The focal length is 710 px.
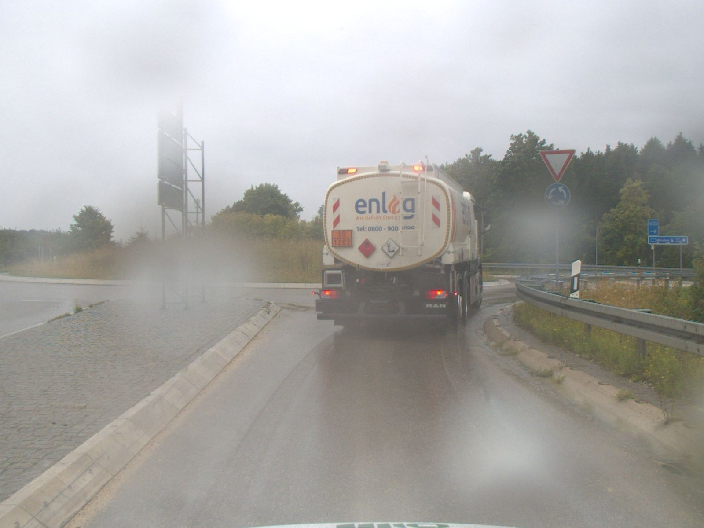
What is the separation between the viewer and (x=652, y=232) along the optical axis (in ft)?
134

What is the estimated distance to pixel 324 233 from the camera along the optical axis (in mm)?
13156

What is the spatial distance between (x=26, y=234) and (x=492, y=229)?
195 feet

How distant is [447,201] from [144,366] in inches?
242

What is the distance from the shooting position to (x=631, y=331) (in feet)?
27.7

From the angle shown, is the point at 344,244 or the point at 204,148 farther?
the point at 204,148

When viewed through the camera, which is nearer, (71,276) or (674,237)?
(71,276)

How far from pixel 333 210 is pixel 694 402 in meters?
7.45

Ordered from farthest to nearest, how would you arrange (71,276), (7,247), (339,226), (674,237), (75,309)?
(7,247), (674,237), (71,276), (75,309), (339,226)

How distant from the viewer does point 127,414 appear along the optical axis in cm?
606

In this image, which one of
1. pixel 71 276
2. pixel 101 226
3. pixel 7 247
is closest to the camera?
pixel 71 276

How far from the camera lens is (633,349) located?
955cm

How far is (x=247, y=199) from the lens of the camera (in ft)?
42.1

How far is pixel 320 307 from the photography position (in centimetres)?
1289

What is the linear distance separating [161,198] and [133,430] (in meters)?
10.6

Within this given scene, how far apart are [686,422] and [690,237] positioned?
125 feet

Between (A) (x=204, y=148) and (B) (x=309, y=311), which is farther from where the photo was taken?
(A) (x=204, y=148)

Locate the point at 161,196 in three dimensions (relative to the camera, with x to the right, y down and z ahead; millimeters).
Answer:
(-4165, -1415, 15516)

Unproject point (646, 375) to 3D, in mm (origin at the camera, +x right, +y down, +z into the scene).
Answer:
(3328, 1201, 8021)

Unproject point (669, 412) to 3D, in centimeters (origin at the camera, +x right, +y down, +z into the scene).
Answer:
(286, 128, 640)

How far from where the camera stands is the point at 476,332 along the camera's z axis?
1240 cm

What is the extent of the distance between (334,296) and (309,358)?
1144mm

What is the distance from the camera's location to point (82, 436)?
17.5 feet
